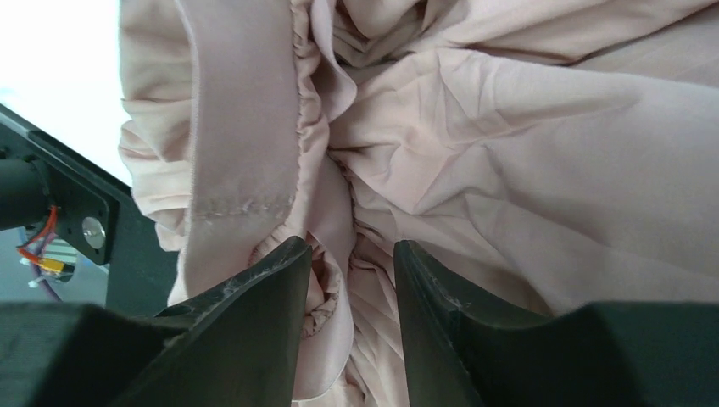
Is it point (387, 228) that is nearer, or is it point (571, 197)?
point (571, 197)

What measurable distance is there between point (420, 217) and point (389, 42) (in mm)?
72

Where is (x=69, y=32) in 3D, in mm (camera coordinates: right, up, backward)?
(-234, 138, -295)

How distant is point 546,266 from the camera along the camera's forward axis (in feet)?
0.338

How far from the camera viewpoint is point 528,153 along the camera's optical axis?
0.102 meters

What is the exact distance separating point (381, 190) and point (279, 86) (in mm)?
58

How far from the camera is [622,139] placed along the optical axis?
8.5cm

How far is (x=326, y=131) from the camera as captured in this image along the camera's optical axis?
14.1 cm

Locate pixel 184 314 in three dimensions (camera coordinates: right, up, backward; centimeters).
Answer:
(-3.5, -2.3, -7.4)

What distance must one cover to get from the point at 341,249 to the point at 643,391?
0.454 ft

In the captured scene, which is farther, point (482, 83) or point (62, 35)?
point (62, 35)

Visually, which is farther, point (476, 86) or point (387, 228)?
point (387, 228)

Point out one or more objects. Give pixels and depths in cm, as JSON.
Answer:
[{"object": "skirt", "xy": [331, 204], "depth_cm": 16.2}]

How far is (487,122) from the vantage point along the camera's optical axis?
11.6cm

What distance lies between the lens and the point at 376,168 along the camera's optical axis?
0.158 m

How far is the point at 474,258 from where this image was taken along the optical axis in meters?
0.140

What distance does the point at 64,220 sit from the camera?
340 mm
